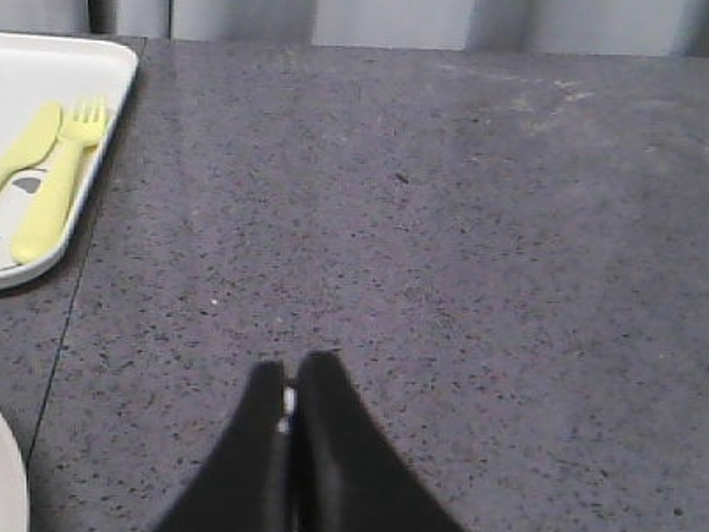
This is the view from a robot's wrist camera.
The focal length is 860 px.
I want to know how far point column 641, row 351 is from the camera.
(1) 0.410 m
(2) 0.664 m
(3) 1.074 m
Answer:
1
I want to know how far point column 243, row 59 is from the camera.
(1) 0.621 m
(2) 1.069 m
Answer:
1
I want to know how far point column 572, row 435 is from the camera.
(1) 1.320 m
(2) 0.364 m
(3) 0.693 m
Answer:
2
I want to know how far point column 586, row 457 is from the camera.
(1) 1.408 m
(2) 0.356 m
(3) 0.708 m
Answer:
2
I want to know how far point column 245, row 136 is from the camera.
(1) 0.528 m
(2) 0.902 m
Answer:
1
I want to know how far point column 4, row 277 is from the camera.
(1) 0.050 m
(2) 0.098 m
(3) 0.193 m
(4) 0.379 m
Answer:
4
